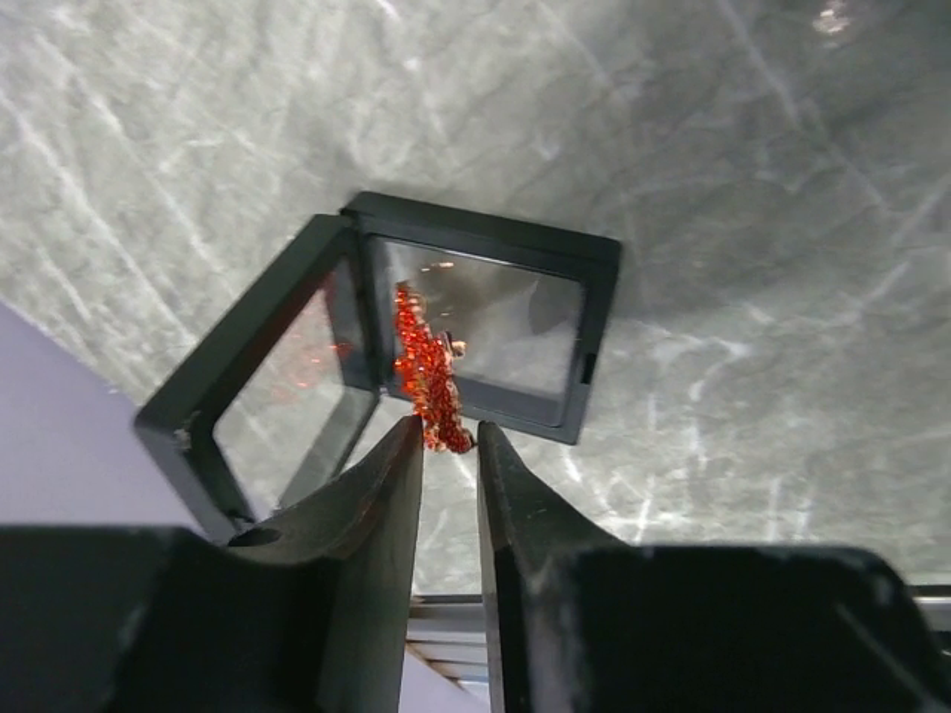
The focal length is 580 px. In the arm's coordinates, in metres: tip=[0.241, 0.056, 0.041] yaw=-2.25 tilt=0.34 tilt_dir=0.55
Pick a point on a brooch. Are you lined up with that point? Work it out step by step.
Brooch: at (422, 357)
Where the gripper would land: (489, 348)
Error right in the image ≈ -0.011 m
Error up in the image ≈ 0.013 m
Image right, in the arm's axes = (cos(yaw), sin(yaw)) = (cos(-2.25), sin(-2.25)) = (-0.628, -0.778)
Image up, in the arm's axes = (-sin(yaw), cos(yaw)) = (0.778, -0.628)
Move = error right × image right + error up × image up = -0.011 × (-0.628, -0.778) + 0.013 × (0.778, -0.628) = (0.017, 0.000) m
New position = tip + move = (0.241, 0.056) + (0.017, 0.000) = (0.258, 0.056) m
Distance to move = √(0.017² + 0.000²) = 0.017 m
Lined up (within 0.02 m)? 0.017 < 0.02, so yes
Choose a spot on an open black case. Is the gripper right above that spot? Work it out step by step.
Open black case: at (476, 228)
Where the gripper would land: (489, 348)
Error right in the image ≈ -0.003 m
Error up in the image ≈ 0.042 m
Image right, in the arm's axes = (cos(yaw), sin(yaw)) = (cos(-2.25), sin(-2.25)) = (-0.628, -0.778)
Image up, in the arm's axes = (-sin(yaw), cos(yaw)) = (0.778, -0.628)
Move = error right × image right + error up × image up = -0.003 × (-0.628, -0.778) + 0.042 × (0.778, -0.628) = (0.035, -0.024) m
New position = tip + move = (0.241, 0.056) + (0.035, -0.024) = (0.276, 0.032) m
Distance to move = √(0.035² + (-0.024)²) = 0.042 m
Lined up (within 0.02 m)? 0.042 ≥ 0.02, so no
